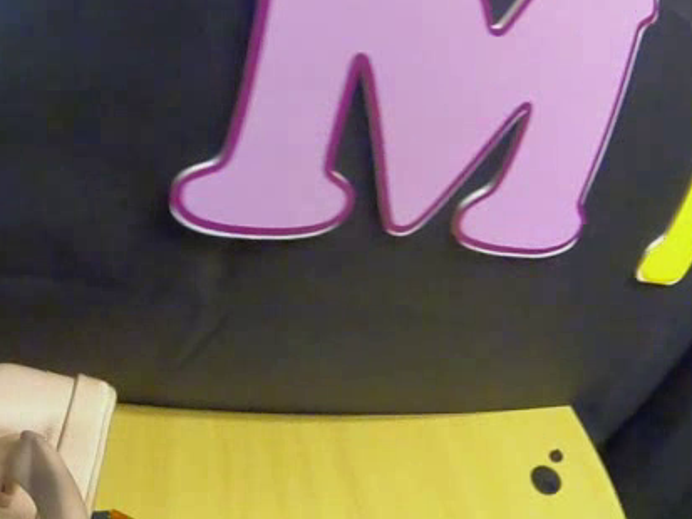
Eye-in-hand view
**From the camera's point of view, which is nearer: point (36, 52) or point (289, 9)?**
Point (36, 52) is closer to the camera.

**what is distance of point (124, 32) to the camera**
0.237 m or so.

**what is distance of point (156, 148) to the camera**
I'd estimate 0.287 m.

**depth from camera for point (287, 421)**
The depth is 0.615 m.

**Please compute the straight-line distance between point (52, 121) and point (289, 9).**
Roughly 0.149 m.

